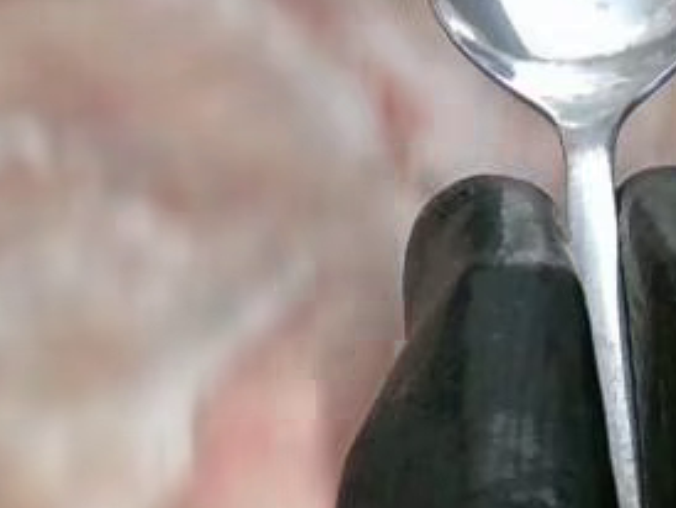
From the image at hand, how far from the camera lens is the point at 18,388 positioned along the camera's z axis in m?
0.237

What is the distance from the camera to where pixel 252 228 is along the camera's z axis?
285 millimetres

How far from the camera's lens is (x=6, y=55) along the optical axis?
0.349 m

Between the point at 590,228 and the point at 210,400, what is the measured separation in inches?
5.96

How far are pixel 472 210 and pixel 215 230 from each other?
0.200m

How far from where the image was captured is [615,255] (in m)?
0.095

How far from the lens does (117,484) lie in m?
0.218

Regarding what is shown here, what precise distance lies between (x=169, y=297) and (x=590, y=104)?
168 mm

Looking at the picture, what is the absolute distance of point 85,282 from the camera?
0.265 meters

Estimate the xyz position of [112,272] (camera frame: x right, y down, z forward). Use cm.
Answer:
(-5.9, 0.5, 26.9)

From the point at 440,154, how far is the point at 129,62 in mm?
115

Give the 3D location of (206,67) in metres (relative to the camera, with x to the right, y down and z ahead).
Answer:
(-0.046, -0.066, 0.352)

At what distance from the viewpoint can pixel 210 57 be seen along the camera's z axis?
357 millimetres

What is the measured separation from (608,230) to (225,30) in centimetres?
29.3

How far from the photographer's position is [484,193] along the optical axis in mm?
93

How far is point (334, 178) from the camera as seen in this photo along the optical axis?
1.003 feet

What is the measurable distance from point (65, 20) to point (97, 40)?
0.019 metres

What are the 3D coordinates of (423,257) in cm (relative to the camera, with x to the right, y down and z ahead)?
(0.8, 0.0, 9.1)
